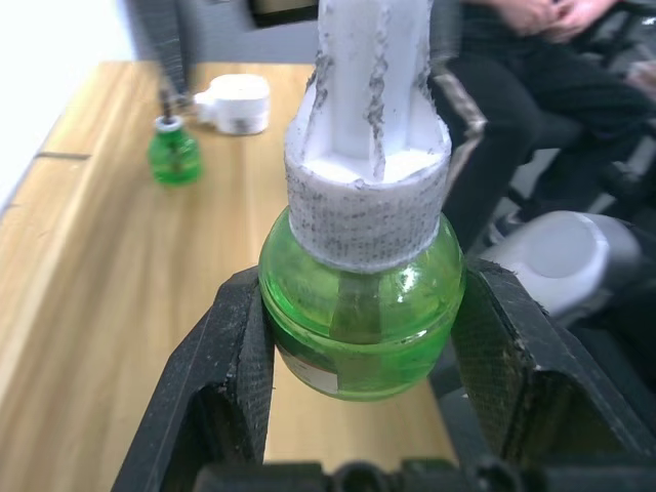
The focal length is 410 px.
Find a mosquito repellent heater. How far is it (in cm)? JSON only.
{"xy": [234, 103], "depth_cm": 39.6}
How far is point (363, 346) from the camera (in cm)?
6.9
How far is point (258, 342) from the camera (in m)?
0.073
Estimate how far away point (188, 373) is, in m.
0.062
